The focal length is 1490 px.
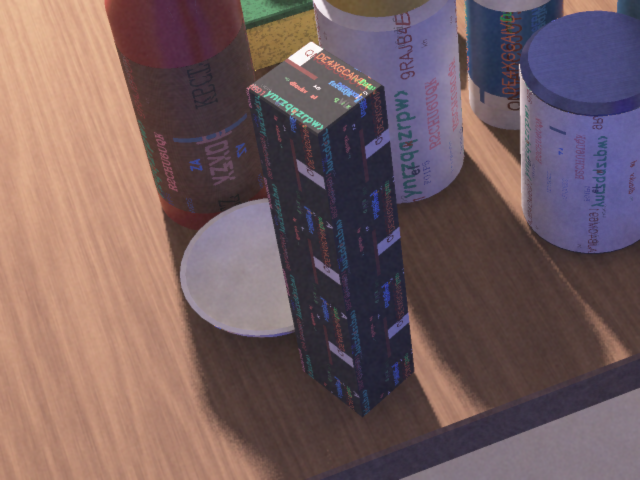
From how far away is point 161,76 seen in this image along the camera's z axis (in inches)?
29.02

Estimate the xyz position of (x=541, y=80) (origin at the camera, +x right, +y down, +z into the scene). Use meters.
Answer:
(0.107, -0.077, 0.715)

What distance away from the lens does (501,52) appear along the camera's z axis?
80.7 centimetres

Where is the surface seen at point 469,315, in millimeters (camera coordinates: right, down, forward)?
(77, 39, 766)

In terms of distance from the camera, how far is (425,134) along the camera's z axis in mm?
779

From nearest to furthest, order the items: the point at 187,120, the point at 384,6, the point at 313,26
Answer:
the point at 384,6
the point at 187,120
the point at 313,26

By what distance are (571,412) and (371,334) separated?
126 millimetres

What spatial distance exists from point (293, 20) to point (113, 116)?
122 millimetres

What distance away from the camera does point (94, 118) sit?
89.4 cm

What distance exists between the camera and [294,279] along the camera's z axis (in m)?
0.690

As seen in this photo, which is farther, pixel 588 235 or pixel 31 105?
pixel 31 105

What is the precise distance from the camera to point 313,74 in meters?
0.607

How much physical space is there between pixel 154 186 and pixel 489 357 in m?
0.226

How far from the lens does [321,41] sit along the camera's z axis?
0.756 meters

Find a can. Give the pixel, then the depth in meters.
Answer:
[582, 132], 0.712 meters

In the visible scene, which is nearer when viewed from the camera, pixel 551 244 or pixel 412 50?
pixel 412 50

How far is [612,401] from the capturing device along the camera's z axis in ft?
5.540

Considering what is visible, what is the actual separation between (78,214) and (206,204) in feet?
0.275
